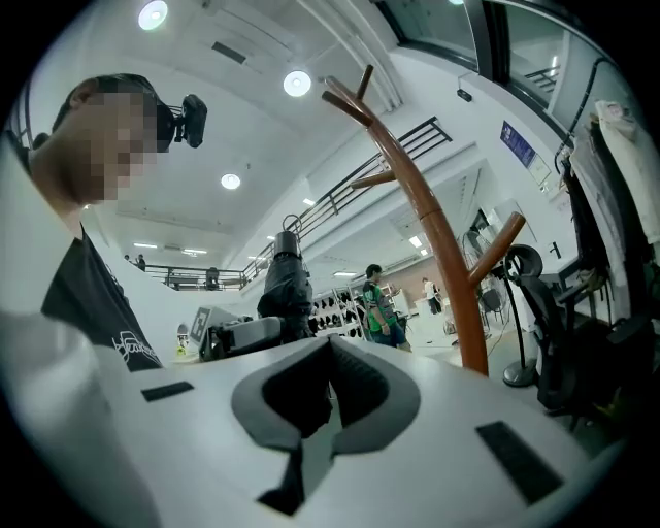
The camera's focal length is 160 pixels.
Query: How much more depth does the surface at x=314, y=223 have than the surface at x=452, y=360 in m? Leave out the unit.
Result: 1.95
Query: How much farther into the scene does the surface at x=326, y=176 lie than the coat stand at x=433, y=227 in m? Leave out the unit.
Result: 3.43
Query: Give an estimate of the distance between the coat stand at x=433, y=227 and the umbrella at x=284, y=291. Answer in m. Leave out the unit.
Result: 0.19
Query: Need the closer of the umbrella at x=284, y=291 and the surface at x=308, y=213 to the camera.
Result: umbrella at x=284, y=291
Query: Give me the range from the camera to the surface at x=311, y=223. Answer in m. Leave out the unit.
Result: 3.56
